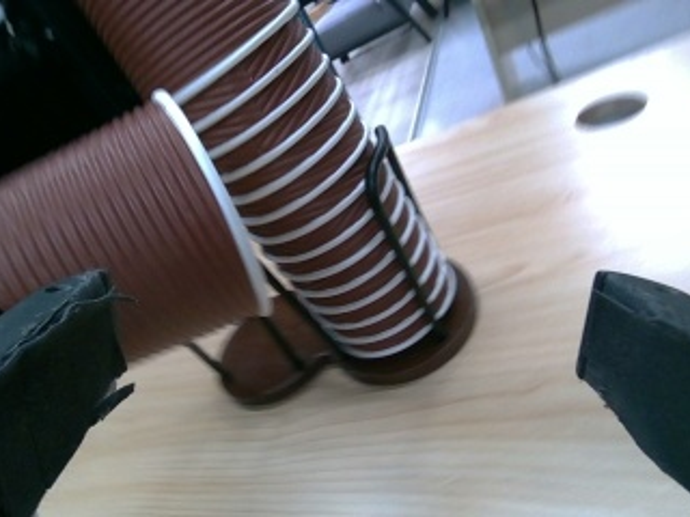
Give the depth of pixel 615,147 relative to the camera.
Answer:
14 in
Who is nearer to the camera, the held cup at 72,259 or pixel 365,138?
Answer:
the held cup at 72,259
How far into the scene is pixel 453,205, counting from the camera?
Answer:
16 in
does pixel 440,313 sit closer to the lens than pixel 438,24 does
Write 1 for yes and 0 for no.
Answer:
1
How far are pixel 365,138 and the held cup at 72,259 from each other?
Answer:
6 in
From the camera's point of view, which is nearer: pixel 287,85 or pixel 563,274?
Answer:
pixel 287,85
Taking depth into account, what's the distance between pixel 453,205 and pixel 563,274?
Answer:
5 in
